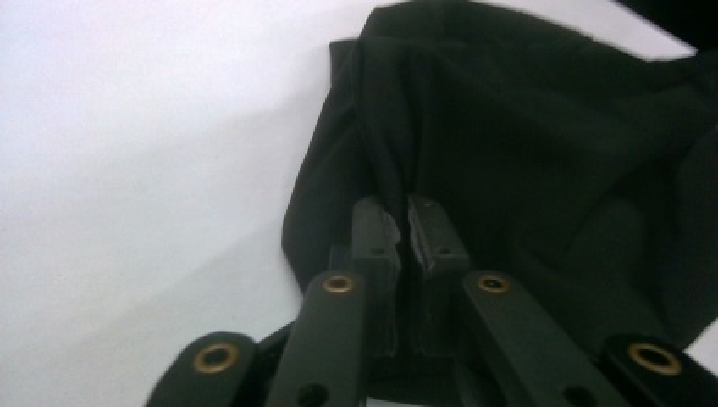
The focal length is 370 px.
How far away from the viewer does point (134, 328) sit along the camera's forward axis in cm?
9.9

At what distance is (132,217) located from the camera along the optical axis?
116 mm

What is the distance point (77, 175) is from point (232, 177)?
1.91 inches

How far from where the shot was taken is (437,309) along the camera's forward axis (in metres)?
0.077

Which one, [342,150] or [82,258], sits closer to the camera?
[82,258]

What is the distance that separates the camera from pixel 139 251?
0.363ft

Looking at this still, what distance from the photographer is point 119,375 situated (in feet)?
0.301

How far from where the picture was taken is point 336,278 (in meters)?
0.073

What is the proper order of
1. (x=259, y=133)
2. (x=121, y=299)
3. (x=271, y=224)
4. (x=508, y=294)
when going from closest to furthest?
(x=508, y=294) → (x=121, y=299) → (x=271, y=224) → (x=259, y=133)

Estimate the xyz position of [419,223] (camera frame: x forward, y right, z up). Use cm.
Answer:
(9.3, 1.5, -0.5)

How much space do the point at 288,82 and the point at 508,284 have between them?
0.142m

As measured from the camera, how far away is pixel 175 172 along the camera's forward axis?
130mm

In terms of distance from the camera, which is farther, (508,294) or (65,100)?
(65,100)

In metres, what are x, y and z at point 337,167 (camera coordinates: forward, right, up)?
(0.127, -0.007, 0.013)

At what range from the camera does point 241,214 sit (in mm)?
127

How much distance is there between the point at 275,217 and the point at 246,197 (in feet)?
0.048

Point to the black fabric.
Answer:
(527,143)
